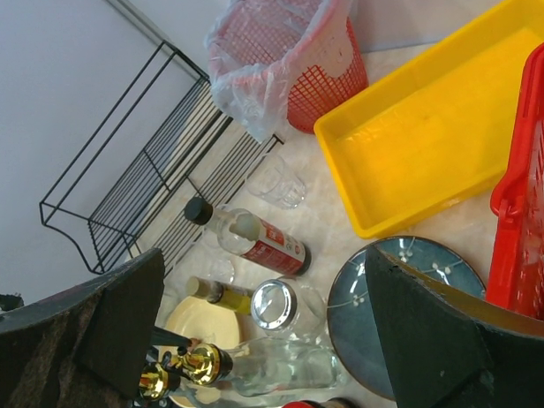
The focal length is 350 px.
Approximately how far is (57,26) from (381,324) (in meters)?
0.93

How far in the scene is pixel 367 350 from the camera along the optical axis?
0.47 m

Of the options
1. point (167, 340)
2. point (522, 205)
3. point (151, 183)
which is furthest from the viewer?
point (151, 183)

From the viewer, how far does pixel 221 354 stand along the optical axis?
313 millimetres

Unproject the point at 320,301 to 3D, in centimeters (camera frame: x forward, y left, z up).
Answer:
(52.2, -7.3, -14.8)

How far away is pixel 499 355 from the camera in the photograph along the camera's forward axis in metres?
0.06

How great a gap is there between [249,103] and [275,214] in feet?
0.76

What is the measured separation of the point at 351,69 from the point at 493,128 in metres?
0.24

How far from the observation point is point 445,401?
8.2 centimetres

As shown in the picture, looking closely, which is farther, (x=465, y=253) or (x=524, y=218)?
(x=465, y=253)

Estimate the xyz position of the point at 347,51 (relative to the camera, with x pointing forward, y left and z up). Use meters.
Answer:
(0.552, -0.121, 0.244)

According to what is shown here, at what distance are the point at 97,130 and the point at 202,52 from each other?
347mm

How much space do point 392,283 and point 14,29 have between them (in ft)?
2.98

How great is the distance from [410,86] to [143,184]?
711 millimetres

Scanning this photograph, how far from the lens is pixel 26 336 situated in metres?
0.06

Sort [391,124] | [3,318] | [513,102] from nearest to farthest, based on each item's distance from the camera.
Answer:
[3,318], [513,102], [391,124]

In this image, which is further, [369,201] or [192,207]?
[369,201]

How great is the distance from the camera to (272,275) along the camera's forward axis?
24.53 inches

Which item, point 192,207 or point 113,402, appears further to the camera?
point 192,207

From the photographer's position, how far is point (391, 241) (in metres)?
0.50

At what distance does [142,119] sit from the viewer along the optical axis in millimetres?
951

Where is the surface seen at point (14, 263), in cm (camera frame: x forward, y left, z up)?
(76.2, 57.1, -13.2)

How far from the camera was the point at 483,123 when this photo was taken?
1.681 ft
